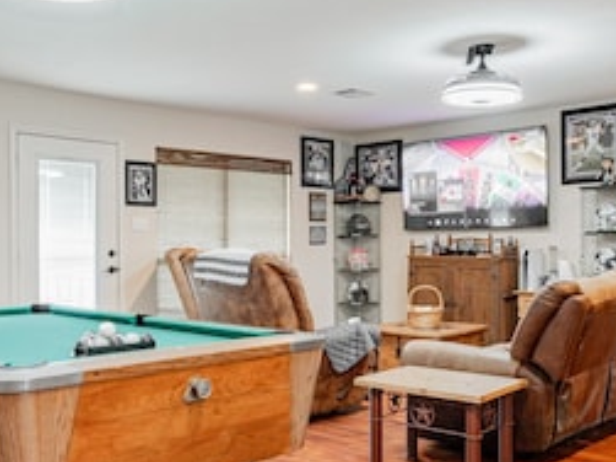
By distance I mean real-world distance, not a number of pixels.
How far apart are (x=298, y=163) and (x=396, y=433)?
13.8ft

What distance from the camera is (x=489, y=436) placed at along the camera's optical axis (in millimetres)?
4027

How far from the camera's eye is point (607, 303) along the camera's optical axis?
372 centimetres

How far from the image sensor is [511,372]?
3745 mm

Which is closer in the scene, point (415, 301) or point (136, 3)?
point (136, 3)

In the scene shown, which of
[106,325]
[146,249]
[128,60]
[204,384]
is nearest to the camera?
[204,384]

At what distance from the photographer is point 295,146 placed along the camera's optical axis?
8069 millimetres

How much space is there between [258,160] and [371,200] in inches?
59.3

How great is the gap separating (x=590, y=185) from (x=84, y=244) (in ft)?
14.8

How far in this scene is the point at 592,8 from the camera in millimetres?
4044

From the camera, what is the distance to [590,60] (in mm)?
5188

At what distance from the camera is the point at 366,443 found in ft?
13.9

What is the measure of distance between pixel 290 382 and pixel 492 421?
1.57 metres

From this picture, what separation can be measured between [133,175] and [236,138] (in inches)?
52.3

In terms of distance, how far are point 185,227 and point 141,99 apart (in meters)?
1.29

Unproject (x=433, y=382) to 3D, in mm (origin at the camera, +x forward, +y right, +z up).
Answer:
(3569, 610, -742)

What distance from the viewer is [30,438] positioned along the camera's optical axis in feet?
6.05

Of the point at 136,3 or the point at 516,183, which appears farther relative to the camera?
the point at 516,183

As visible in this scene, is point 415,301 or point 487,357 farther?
point 415,301

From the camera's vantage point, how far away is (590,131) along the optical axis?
266 inches

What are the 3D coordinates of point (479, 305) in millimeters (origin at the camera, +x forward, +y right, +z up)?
(7148, 1669, -738)

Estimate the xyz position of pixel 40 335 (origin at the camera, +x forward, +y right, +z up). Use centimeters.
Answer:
(312, -116, -45)

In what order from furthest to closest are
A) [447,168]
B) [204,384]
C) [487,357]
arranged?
[447,168] → [487,357] → [204,384]
